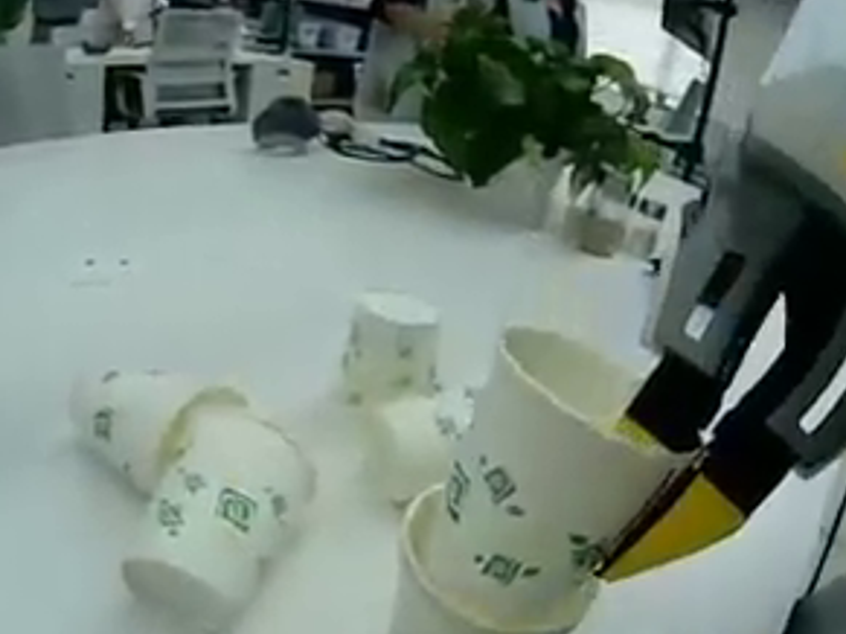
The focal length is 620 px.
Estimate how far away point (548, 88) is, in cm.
72.5
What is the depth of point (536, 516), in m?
0.165
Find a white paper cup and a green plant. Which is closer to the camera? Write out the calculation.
White paper cup: at (393, 347), depth ≈ 36.8 cm
Green plant: at (510, 97), depth ≈ 71.4 cm
Comparison: 36.8 < 71.4
Closer: white paper cup
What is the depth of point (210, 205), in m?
0.738
